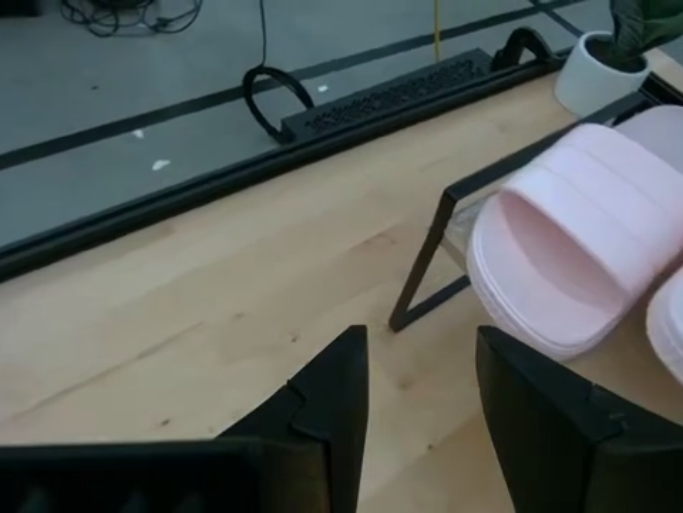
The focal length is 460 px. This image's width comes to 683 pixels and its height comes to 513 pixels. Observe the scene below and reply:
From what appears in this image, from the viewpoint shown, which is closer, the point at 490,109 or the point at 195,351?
the point at 195,351

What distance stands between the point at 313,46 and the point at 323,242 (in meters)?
1.861

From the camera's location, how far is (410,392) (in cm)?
37.4

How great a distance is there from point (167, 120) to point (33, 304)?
1481mm

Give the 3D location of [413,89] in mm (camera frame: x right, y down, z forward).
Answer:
(159, -369, 1007)

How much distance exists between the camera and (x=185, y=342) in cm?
38.1

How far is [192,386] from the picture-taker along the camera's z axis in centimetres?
36.2

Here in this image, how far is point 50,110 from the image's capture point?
5.552 feet

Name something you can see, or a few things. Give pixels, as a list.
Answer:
- shelf (417, 278)

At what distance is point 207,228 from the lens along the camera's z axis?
1.454 feet

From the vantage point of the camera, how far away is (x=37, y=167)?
1548mm

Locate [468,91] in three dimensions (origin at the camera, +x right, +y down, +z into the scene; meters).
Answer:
(0.165, -0.213, 0.584)

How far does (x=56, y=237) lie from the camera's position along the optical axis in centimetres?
40.6

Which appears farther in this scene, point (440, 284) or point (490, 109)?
point (490, 109)

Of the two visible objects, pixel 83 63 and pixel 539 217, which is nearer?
pixel 539 217

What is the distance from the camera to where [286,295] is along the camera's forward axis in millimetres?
412

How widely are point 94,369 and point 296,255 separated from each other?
0.605ft

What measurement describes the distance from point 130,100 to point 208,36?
0.494 m
